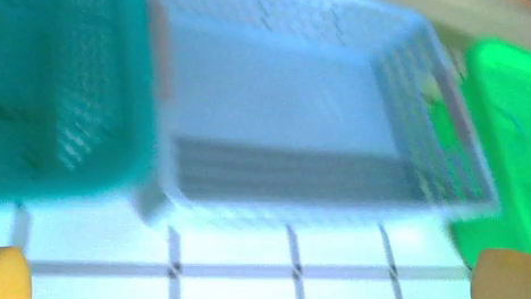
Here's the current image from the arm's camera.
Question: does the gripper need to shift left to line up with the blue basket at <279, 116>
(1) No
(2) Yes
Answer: (1) No

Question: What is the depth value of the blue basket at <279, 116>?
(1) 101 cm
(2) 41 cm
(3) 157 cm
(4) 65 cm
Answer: (2) 41 cm

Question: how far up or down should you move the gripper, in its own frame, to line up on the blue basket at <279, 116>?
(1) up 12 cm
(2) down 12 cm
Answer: (2) down 12 cm

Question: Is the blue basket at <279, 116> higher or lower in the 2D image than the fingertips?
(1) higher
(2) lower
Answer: (1) higher

